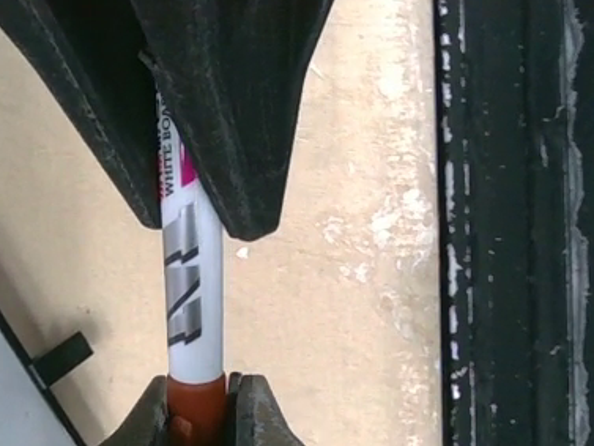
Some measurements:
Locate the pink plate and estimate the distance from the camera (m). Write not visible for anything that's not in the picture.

not visible

Give a pixel on an orange cap, and its distance along the optical axis in m. Write not visible for anything that's not in the picture.

(199, 435), 0.117 m

